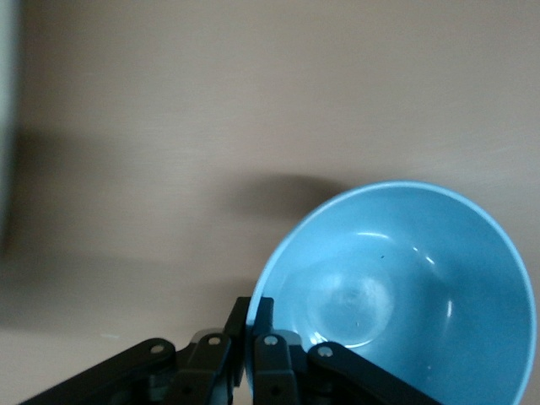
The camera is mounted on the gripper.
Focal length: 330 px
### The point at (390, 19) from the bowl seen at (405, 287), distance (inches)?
Around 6.2 inches.

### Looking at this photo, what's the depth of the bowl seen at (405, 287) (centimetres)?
The bowl seen at (405, 287) sits about 18.9 centimetres away.

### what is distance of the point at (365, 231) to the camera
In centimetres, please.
17.8 centimetres from the camera.

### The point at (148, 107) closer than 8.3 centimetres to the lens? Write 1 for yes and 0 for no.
0

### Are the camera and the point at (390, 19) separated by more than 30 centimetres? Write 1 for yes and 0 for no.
0

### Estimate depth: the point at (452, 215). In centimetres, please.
15.0 centimetres from the camera.

